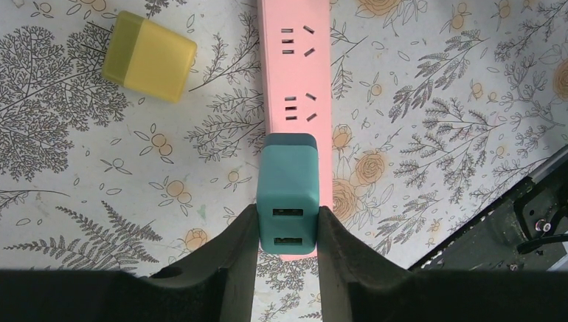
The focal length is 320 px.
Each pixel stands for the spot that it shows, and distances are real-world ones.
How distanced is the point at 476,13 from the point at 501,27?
0.098 ft

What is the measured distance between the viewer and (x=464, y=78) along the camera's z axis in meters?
0.271

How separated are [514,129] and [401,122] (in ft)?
0.413

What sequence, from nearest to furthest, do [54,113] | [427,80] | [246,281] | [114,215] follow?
[246,281], [54,113], [114,215], [427,80]

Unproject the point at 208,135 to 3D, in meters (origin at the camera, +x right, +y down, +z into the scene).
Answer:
(-0.055, -0.018, 0.232)

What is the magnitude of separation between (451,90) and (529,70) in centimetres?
8.6

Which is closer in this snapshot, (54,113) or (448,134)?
(54,113)

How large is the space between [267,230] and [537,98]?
0.310 meters

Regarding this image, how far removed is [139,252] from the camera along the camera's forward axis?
23.9cm

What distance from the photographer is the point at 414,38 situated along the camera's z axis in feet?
0.827

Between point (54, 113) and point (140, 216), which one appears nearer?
point (54, 113)

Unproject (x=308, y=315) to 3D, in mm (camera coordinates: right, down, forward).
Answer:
(23, 143, 289)

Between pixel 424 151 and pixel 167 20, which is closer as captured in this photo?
pixel 167 20

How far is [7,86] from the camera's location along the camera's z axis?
0.198 meters

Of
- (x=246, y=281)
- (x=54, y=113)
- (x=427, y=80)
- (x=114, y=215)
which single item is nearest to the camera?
(x=246, y=281)

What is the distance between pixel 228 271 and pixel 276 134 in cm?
9.2

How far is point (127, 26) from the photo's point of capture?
18.2 cm

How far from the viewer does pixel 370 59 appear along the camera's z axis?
0.247 m

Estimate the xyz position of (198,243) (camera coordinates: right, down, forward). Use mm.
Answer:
(-67, 64, 248)

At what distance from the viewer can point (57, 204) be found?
21.8 centimetres

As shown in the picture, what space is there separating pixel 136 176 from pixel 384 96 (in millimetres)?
200

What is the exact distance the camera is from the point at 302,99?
0.213 m

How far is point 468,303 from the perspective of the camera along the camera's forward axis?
1.21 inches
